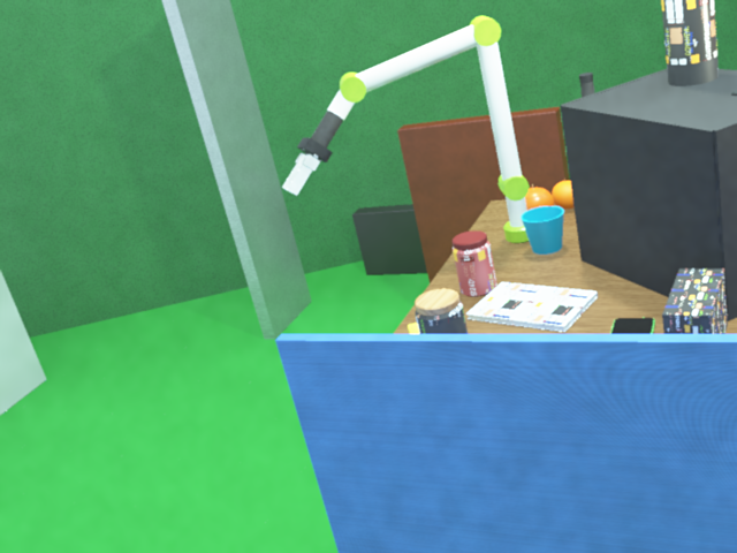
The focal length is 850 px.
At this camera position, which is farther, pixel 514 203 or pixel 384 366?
pixel 514 203

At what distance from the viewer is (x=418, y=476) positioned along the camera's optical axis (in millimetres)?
1287

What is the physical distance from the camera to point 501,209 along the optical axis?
6.978 feet

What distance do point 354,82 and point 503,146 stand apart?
348 mm

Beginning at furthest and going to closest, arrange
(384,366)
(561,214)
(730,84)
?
(561,214) > (730,84) > (384,366)

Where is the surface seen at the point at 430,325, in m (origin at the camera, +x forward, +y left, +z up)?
(1.405, -0.102, -0.081)

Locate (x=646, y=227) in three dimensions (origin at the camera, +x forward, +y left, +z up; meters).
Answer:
(1.509, -0.493, 0.087)

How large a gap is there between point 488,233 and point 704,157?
0.725 metres

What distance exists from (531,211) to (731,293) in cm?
54.4

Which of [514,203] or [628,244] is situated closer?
[628,244]

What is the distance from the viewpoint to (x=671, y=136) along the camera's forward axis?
4.484 ft

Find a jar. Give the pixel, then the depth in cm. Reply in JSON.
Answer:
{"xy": [473, 264], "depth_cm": 166.2}

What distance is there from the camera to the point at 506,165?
1.842 m

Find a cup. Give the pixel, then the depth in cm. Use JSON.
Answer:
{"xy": [544, 228], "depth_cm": 177.8}

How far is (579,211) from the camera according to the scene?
1685 millimetres

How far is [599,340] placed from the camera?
1070 millimetres

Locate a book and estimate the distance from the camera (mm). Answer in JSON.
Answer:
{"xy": [533, 307], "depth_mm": 1578}

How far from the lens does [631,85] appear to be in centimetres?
164.1

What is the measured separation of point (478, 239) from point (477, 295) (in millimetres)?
114

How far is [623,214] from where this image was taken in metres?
1.558
